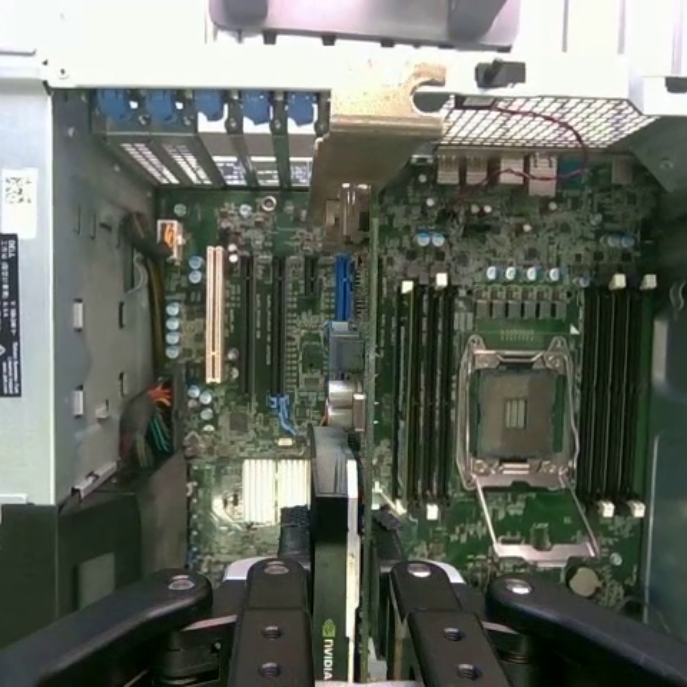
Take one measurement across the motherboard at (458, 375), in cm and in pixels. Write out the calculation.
Actual size ≈ 31.5 cm
Opposite edges: (168, 364), (646, 383)
Apparent size = sqrt((646 - 168)^2 + (383 - 364)^2) = 478 px
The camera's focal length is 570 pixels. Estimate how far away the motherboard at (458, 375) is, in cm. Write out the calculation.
Distance = focal length * actual size / apparent size = 570 * 31.5 / 478 = 37.6 cm
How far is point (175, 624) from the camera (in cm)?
9.1
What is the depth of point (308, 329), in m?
0.368
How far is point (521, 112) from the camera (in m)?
0.255
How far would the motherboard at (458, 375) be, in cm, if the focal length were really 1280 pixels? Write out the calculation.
Distance = focal length * actual size / apparent size = 1280 * 31.5 / 478 = 84.4 cm
